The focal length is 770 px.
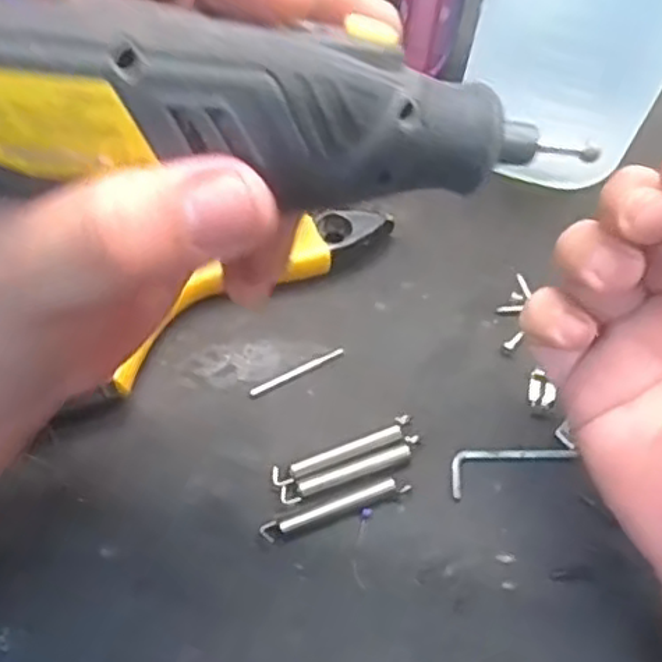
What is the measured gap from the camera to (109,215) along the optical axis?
0.153m

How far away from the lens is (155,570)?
30.0 cm

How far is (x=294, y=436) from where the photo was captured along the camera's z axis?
32.5cm

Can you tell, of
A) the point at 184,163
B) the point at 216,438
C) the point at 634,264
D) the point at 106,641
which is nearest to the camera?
the point at 184,163

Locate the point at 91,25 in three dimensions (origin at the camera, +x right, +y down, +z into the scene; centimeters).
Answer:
(-4.6, -5.7, 15.3)

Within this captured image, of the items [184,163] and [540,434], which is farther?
[540,434]

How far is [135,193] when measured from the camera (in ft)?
0.511

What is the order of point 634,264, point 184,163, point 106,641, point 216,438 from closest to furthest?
point 184,163, point 634,264, point 106,641, point 216,438

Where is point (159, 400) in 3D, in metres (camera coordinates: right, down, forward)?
(-0.075, 0.031, 0.334)

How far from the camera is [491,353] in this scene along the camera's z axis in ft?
1.143

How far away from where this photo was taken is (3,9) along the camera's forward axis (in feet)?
0.491

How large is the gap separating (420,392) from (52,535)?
0.165 metres

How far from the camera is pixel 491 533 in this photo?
31.4 cm

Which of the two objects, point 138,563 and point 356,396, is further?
point 356,396

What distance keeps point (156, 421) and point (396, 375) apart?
10.7cm

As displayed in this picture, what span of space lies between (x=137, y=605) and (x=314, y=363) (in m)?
0.126

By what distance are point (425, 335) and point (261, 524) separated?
0.114 metres

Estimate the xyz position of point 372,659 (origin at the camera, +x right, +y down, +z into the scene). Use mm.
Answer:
(16, 128, 290)

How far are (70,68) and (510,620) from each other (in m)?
0.253

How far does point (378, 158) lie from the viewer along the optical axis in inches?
6.96

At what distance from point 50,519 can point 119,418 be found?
0.051 meters

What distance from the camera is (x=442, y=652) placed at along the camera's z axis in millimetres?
294

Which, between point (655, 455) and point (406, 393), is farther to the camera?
point (406, 393)
